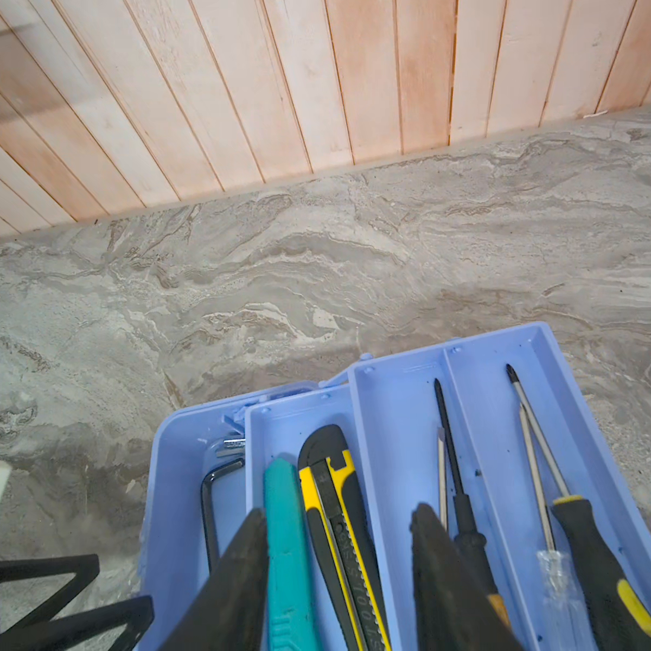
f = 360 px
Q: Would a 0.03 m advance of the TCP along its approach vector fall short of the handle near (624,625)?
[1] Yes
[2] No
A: 2
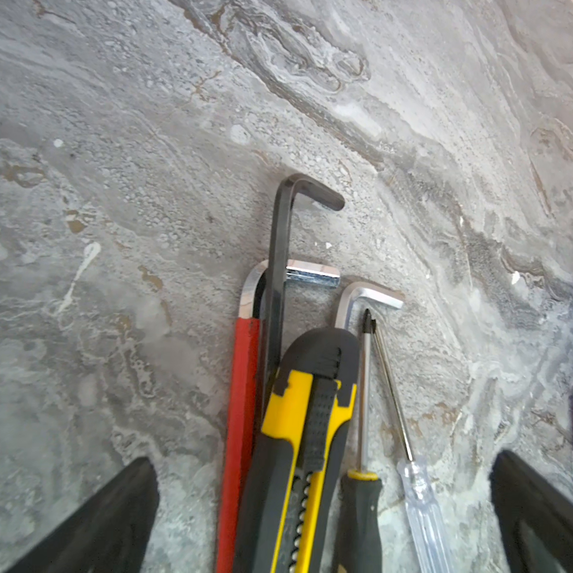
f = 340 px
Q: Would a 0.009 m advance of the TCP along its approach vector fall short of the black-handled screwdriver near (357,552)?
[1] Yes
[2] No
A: 1
